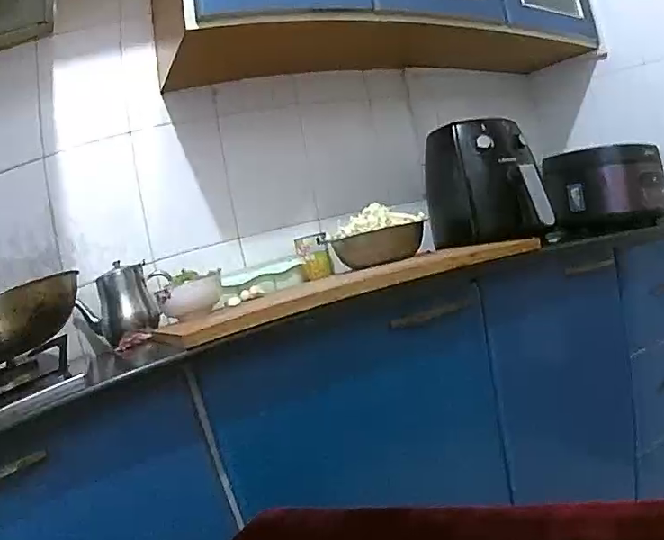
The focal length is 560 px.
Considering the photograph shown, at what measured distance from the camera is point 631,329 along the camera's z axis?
1041 millimetres

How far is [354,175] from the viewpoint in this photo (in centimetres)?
135.9

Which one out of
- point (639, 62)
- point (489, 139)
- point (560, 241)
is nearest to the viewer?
point (560, 241)

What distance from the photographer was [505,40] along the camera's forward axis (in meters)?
1.280

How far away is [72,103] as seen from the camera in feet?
3.598

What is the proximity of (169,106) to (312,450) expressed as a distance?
847 mm

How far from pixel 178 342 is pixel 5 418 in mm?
243

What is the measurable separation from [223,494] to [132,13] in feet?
3.564

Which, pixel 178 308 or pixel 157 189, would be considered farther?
pixel 157 189

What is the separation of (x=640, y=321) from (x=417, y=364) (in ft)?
1.933

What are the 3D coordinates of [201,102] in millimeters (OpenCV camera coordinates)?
(-310, -396, 1217)

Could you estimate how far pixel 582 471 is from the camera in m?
0.963

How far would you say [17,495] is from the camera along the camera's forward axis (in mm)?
563

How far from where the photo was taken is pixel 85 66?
43.78 inches

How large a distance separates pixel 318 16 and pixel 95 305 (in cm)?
70.9

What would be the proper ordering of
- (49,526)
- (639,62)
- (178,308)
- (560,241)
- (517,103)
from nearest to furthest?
(49,526) < (178,308) < (560,241) < (639,62) < (517,103)

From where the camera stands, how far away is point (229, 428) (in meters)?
0.687

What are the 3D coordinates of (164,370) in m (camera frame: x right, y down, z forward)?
(-0.211, 0.112, 0.659)

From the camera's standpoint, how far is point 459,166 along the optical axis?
1140 millimetres

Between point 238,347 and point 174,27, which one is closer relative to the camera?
point 238,347

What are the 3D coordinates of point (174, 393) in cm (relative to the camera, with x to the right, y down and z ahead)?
(-20.0, 14.3, 66.2)

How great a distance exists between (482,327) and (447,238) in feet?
1.181

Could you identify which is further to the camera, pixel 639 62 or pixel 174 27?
pixel 639 62
